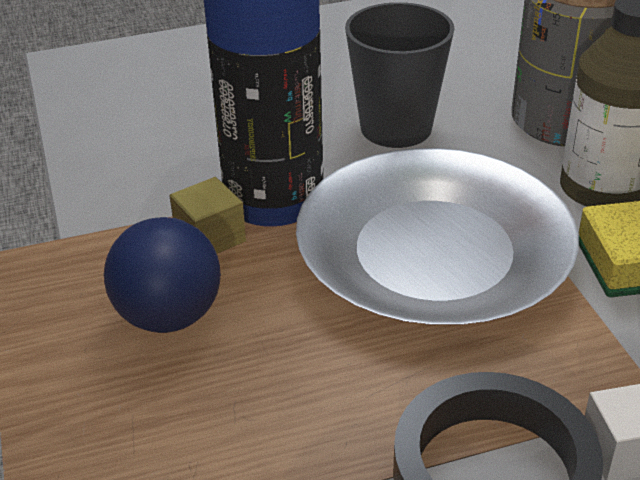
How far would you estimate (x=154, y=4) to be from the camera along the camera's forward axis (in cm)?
257.1

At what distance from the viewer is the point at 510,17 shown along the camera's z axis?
888mm

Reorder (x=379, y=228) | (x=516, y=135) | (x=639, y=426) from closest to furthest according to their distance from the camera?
(x=639, y=426) < (x=379, y=228) < (x=516, y=135)

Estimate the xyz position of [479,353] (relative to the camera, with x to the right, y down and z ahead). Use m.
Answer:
(0.091, 0.065, 0.567)

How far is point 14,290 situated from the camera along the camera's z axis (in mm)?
617

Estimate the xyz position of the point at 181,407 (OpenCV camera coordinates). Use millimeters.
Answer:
(-75, 91, 541)

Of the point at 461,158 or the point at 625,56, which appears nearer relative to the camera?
the point at 625,56

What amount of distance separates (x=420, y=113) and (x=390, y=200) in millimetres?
80

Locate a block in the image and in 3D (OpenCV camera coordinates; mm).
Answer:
(211, 212), at (-67, -17, 618)

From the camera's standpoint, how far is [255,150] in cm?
62.3

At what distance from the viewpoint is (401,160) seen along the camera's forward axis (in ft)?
2.25

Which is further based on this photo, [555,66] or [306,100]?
[555,66]

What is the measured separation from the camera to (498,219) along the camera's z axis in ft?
2.15

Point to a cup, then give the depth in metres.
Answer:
[398, 77], 0.685 metres

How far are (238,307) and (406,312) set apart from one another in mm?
104

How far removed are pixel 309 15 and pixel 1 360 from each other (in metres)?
0.27

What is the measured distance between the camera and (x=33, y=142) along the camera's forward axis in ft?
6.83

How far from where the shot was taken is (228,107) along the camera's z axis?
612 millimetres

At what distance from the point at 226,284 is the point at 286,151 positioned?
0.300 ft
